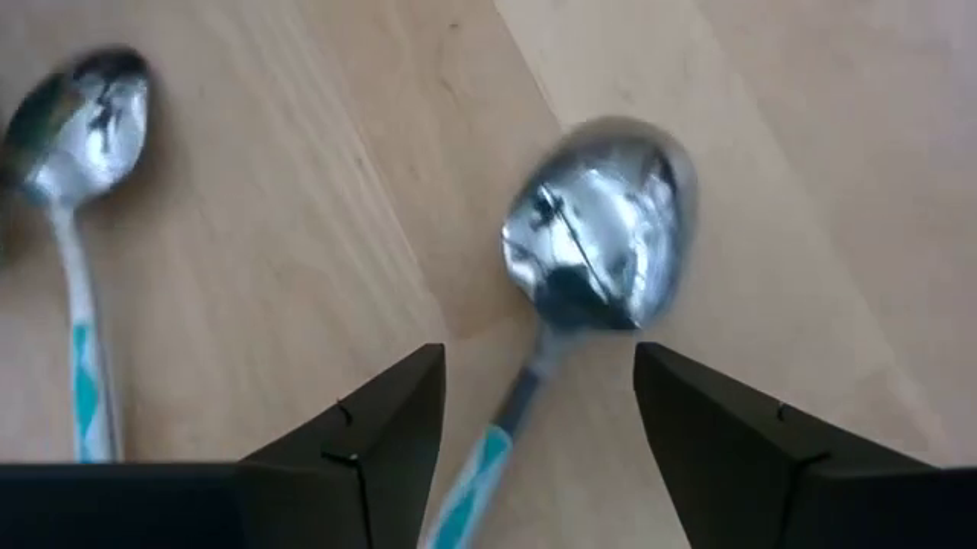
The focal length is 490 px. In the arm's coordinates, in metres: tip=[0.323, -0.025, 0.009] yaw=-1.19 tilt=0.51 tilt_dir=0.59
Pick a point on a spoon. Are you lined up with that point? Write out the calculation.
Spoon: pixel (594, 250)
Going straight down, the gripper lands at: (539, 359)
Error right in the picture ≈ 0.012 m
Error up in the picture ≈ 0.023 m
Picture right, in the arm's axes = (cos(yaw), sin(yaw)) = (cos(-1.19), sin(-1.19)) = (0.372, -0.928)
Picture up, in the arm's axes = (-sin(yaw), cos(yaw)) = (0.928, 0.372)
Move = error right * picture right + error up * picture up = 0.012 * (0.372, -0.928) + 0.023 * (0.928, 0.372) = (0.026, -0.003) m
Goal = tip + move = (0.323, -0.025) + (0.026, -0.003) = (0.349, -0.028) m
Length of the move = sqrt(0.026^2 + (-0.003)^2) = 0.026 m
Lined up (within 0.02 m)? 0.026 >= 0.02, so no
